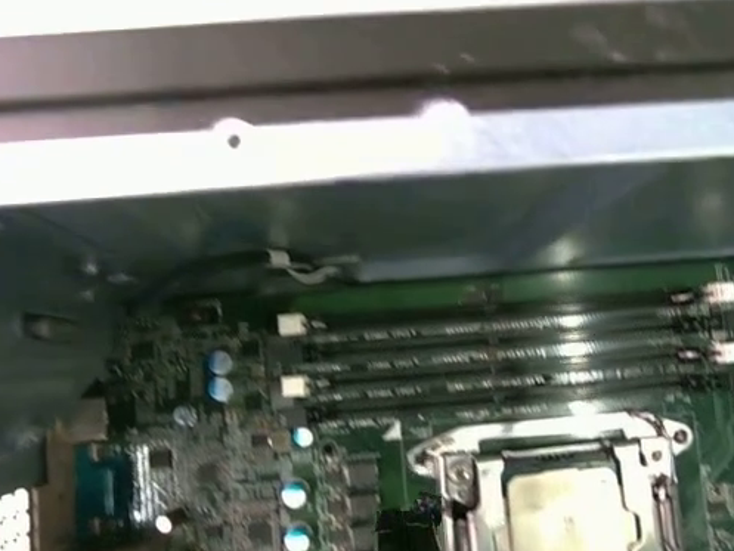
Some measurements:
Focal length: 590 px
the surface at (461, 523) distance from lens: 197 millimeters.
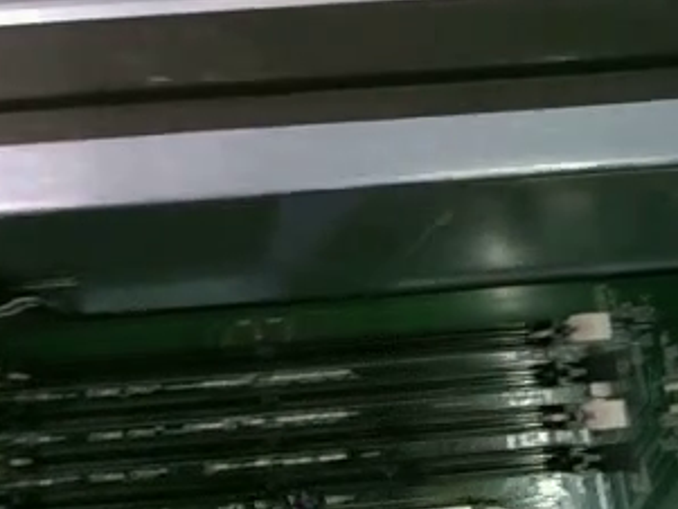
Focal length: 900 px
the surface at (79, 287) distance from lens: 202 millimeters.
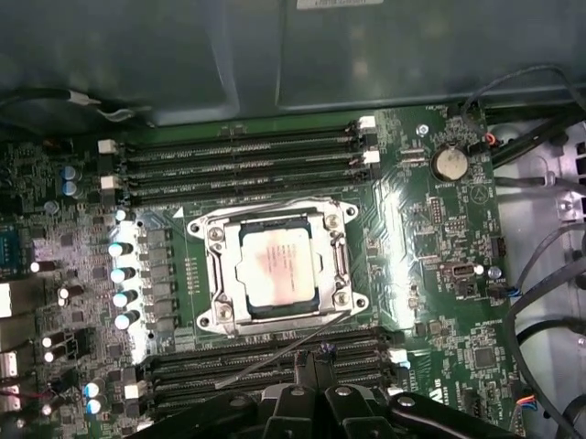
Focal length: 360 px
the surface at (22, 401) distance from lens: 195 millimeters.
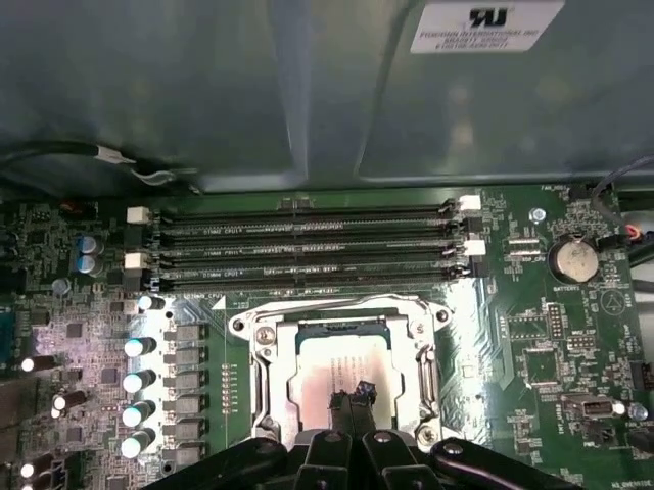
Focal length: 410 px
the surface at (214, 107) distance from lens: 126 millimeters.
